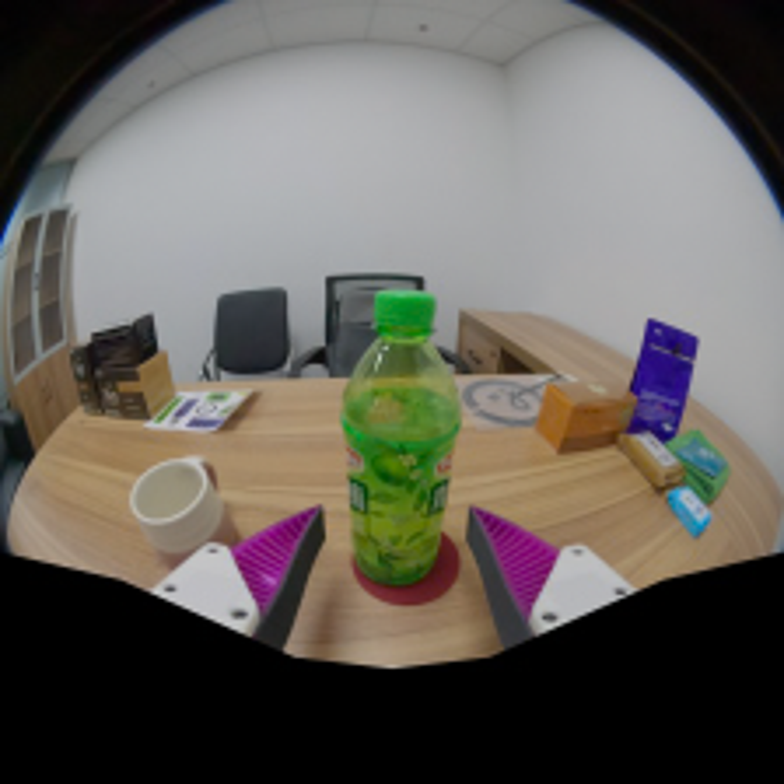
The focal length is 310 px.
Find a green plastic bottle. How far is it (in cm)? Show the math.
Pixel: (400, 400)
Endpoints: (348, 437), (456, 437)
Apparent span = 456 − 348 = 108 px
True span ≈ 5.2 cm
Distance from the camera = focal length × true span ÷ apparent span = 310 × 5.2 ÷ 108 = 14.9 cm
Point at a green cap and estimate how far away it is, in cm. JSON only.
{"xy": [393, 306], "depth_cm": 13.1}
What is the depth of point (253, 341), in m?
1.268
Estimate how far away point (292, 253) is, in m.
1.358
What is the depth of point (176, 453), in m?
0.325
